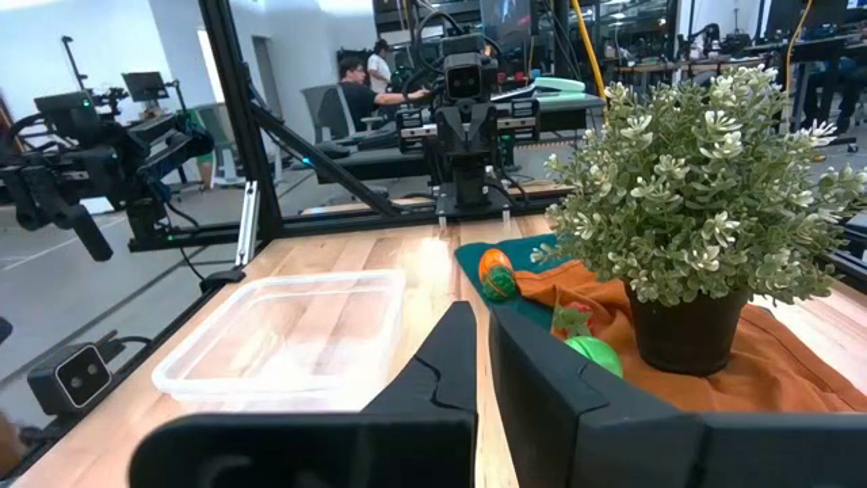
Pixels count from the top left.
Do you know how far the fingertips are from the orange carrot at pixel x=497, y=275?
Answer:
about 14.9 in
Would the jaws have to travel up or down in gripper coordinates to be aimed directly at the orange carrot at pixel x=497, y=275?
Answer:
down
